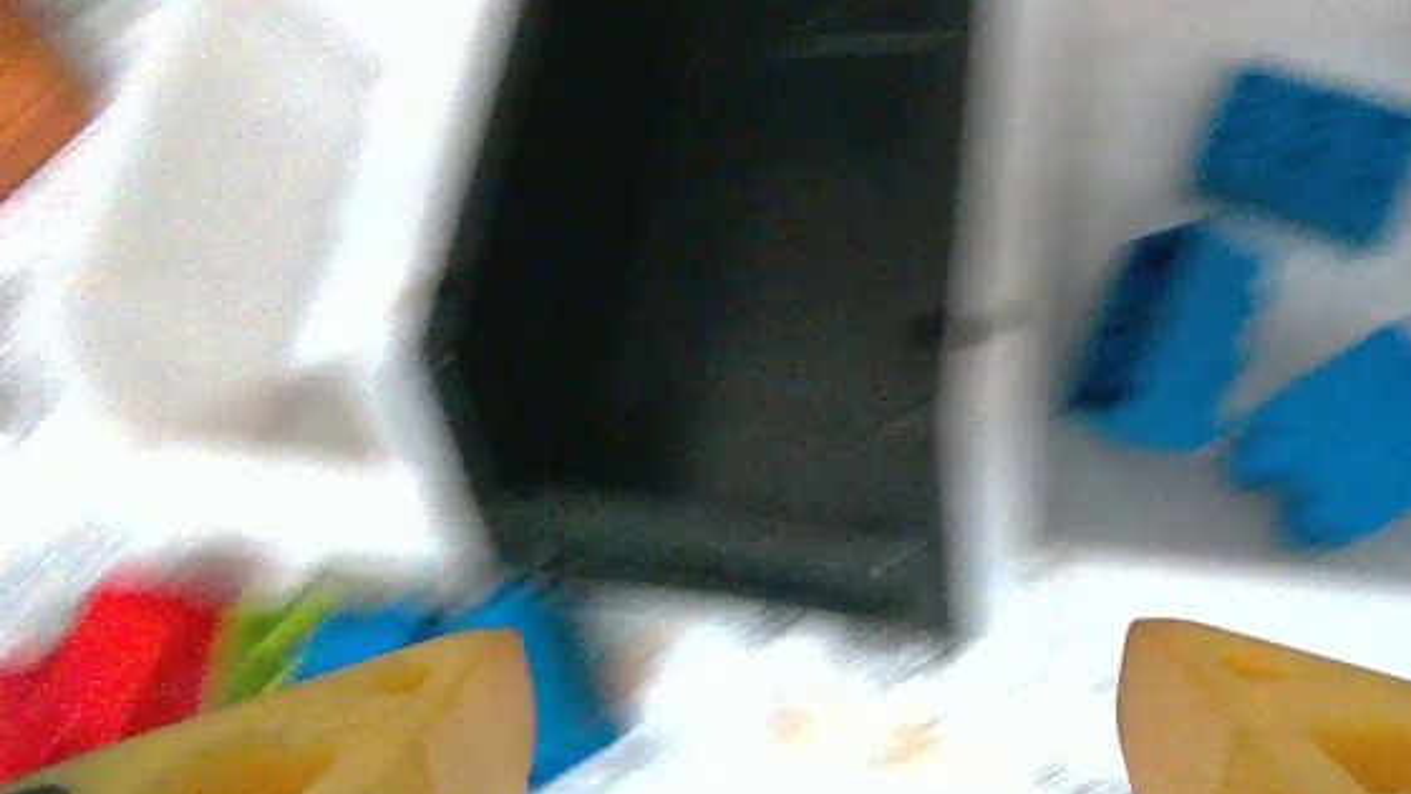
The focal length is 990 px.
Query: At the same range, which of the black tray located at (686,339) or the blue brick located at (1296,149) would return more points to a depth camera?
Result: The black tray.
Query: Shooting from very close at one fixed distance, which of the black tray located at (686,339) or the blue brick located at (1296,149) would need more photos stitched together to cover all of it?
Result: The black tray.
